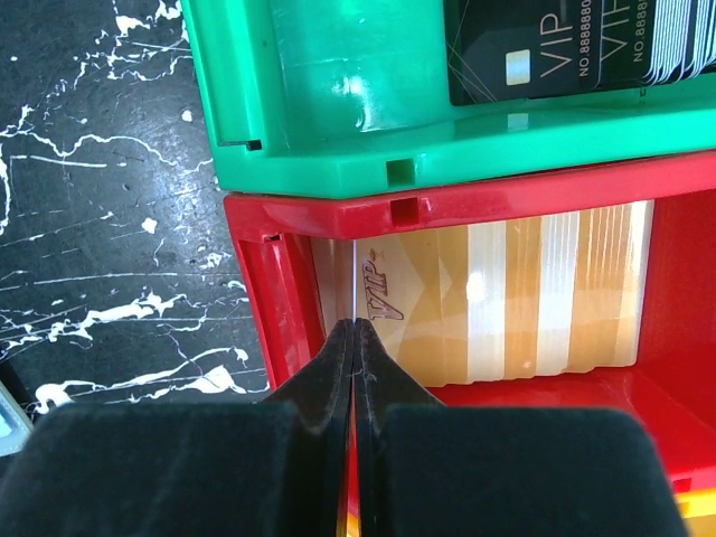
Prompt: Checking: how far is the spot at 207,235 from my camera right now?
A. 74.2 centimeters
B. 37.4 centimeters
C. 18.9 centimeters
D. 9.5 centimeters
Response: C

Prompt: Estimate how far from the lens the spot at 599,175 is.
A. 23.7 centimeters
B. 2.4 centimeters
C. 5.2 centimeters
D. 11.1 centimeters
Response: D

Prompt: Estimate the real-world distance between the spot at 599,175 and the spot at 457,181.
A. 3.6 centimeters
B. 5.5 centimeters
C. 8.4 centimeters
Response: A

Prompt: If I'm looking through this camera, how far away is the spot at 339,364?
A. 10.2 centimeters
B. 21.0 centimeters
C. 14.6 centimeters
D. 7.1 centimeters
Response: A

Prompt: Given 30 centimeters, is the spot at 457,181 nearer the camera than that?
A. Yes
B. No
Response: A

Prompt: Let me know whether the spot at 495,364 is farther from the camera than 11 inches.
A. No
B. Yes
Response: A

